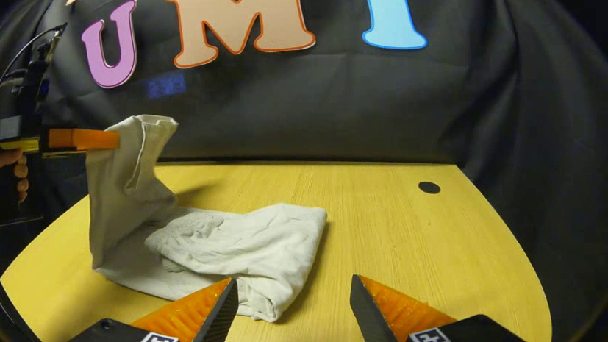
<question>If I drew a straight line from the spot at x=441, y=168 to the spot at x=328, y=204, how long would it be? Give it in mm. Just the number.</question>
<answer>357</answer>
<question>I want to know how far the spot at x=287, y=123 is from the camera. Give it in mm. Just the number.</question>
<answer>584</answer>
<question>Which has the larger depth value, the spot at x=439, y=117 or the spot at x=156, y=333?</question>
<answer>spot at x=439, y=117</answer>
